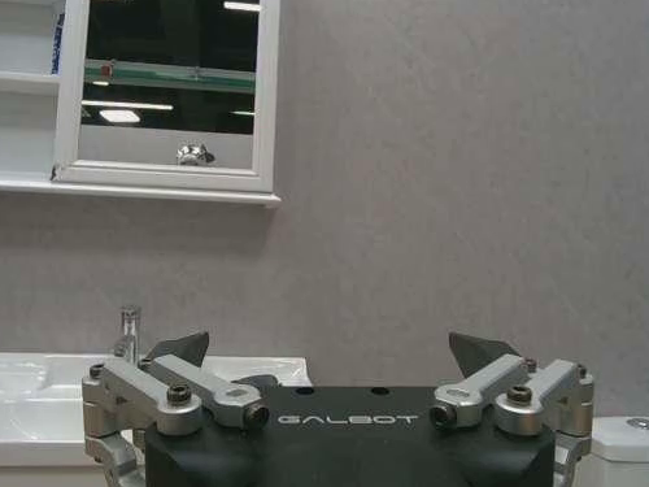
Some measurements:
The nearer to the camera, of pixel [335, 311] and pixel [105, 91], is pixel [105, 91].
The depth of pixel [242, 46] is 1.16 meters.
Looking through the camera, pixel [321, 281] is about 1.28 meters away.
